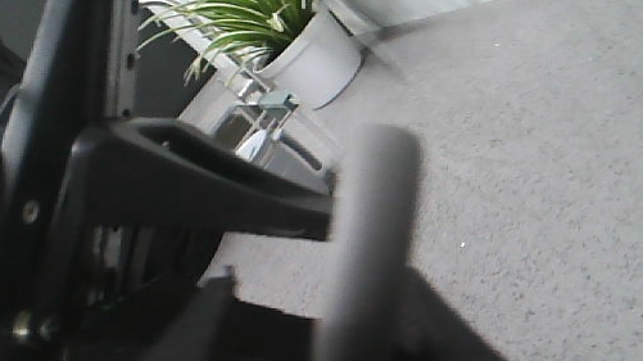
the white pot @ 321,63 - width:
0.142 meters
